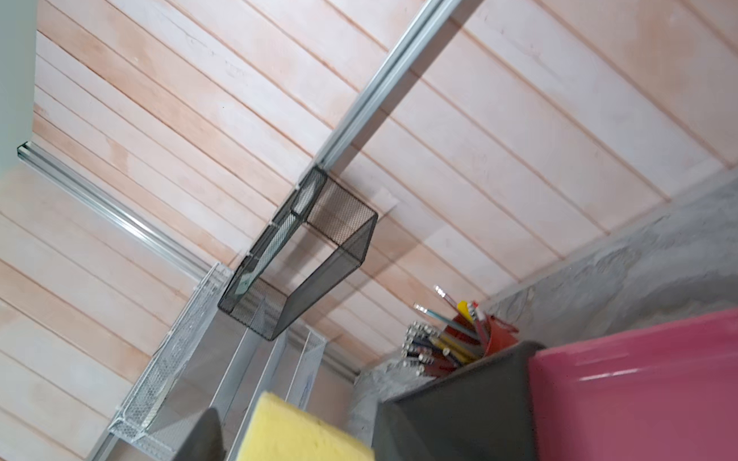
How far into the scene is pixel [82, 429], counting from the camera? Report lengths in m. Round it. 0.63
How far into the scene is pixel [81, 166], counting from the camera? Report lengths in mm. 797
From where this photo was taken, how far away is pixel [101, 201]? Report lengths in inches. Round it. 32
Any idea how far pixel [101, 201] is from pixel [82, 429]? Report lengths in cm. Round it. 46
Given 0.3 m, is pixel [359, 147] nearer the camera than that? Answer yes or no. No
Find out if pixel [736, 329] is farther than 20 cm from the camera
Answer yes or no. Yes
